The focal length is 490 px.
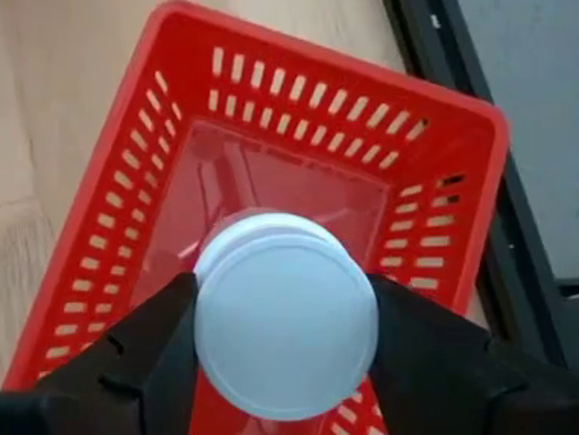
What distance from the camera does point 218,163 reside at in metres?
0.19

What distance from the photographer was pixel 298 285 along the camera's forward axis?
88mm

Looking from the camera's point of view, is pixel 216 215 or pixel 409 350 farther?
pixel 216 215

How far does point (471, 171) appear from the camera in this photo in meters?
0.15

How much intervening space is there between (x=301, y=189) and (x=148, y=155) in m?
0.06

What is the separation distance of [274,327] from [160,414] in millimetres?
26

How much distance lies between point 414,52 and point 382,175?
53 millimetres

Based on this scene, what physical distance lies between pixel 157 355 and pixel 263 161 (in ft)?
0.43

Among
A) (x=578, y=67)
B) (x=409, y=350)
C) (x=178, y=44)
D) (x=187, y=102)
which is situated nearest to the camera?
(x=409, y=350)

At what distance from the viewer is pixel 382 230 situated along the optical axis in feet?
0.64

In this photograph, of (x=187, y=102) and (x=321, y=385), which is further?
(x=187, y=102)

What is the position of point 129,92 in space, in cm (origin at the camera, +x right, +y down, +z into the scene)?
(-4.5, -3.5, 13.3)

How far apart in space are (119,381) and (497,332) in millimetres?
165

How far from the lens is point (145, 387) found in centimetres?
6.0

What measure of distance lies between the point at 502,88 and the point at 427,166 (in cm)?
106.4

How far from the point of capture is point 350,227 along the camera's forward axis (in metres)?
0.20

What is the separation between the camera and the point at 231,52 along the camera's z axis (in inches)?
5.87

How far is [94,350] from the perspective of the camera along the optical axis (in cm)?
6.8

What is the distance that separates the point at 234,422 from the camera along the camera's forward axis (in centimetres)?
17.9

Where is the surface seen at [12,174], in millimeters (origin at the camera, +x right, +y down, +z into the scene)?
(-108, -17, 180)

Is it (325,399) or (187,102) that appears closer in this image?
(325,399)

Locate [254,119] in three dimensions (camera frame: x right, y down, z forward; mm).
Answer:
(-14, -37, 183)

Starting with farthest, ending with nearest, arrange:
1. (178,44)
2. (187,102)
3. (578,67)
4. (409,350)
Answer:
(578,67), (187,102), (178,44), (409,350)
